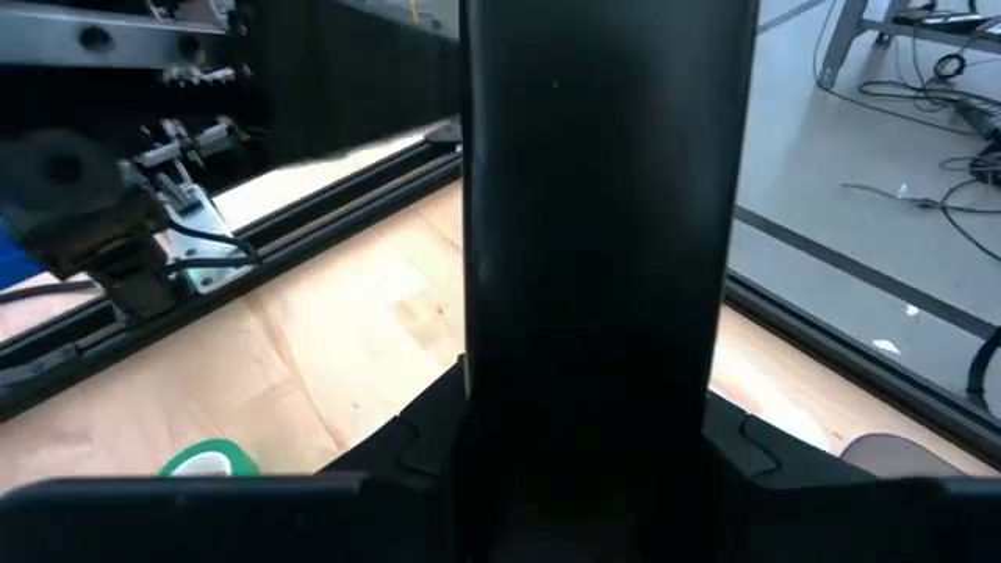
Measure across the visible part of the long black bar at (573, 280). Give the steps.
Real size ~ 3.4 cm
Opposite edges: (466, 280), (721, 280)
Size in pixels = 721 - 466 = 255 px
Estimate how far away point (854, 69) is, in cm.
251.7
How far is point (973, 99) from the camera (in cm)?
217.2
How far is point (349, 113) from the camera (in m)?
0.122
